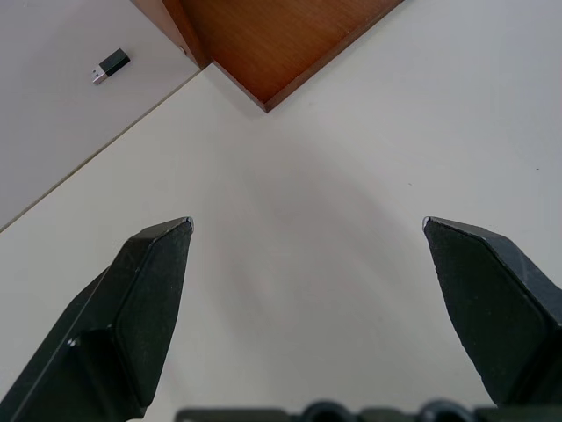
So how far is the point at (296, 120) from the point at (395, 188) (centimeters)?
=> About 7.7 centimeters.
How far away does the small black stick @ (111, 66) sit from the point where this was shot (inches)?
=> The camera is 10.7 inches from the small black stick @ (111, 66).
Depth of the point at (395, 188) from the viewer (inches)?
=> About 7.3 inches.
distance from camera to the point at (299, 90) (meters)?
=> The depth is 0.228 meters.
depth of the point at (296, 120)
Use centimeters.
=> Estimated at 22.1 centimeters.
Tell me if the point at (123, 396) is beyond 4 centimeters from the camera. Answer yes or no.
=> yes
